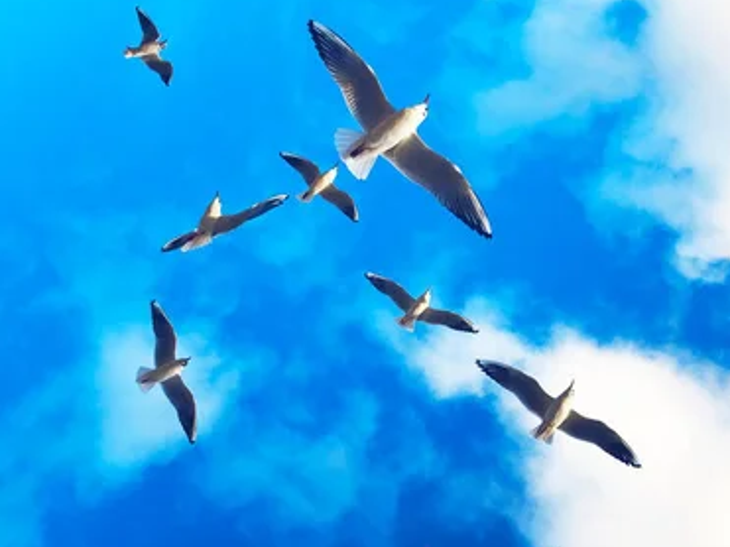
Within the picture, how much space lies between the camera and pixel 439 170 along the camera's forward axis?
1184 cm

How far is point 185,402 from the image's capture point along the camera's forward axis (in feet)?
51.0

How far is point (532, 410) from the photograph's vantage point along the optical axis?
45.9 ft

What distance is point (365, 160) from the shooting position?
11.3m

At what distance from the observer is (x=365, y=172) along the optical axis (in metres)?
11.2

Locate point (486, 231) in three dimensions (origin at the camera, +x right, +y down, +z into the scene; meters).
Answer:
(1.38, -0.48, 11.64)

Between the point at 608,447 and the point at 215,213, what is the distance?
21.5 ft

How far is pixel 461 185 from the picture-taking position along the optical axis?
38.7 feet

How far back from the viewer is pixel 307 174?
1584 centimetres

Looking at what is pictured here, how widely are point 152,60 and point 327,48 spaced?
6.41 metres

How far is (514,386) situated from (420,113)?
4380mm

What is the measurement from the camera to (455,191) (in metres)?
11.9

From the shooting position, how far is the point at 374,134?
11.2m

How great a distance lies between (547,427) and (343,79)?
531cm

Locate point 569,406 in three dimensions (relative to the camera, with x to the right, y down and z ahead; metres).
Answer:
(2.67, 1.73, 13.44)

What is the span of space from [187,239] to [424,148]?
483 centimetres

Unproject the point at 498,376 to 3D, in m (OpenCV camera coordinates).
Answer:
(1.81, 1.40, 13.96)

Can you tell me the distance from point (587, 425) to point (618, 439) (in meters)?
0.44
